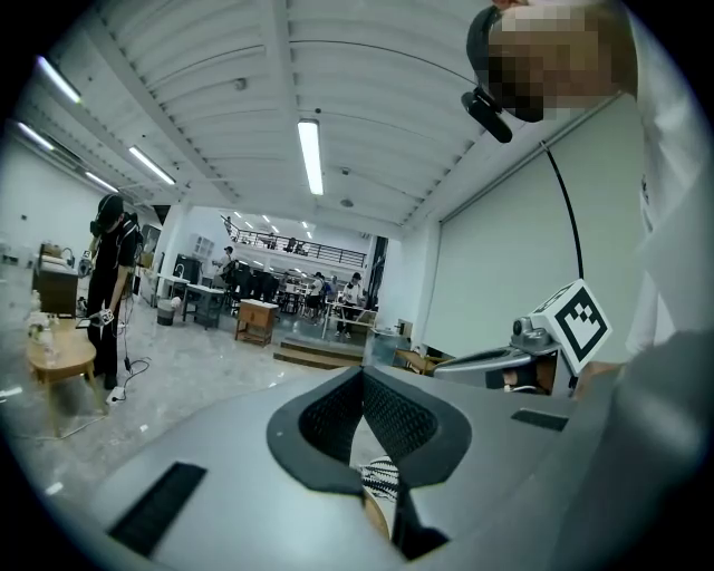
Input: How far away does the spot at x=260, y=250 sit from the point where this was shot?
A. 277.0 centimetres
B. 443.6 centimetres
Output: B
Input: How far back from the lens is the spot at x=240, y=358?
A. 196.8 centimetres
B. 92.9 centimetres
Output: A
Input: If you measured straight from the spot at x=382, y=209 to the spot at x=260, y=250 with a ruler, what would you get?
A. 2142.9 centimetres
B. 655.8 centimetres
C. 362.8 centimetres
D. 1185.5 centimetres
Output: C
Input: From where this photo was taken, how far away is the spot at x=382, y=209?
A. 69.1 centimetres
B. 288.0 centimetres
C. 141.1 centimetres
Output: B
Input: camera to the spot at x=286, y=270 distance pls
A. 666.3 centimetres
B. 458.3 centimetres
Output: B
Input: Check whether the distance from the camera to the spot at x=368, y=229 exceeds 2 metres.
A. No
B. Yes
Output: B
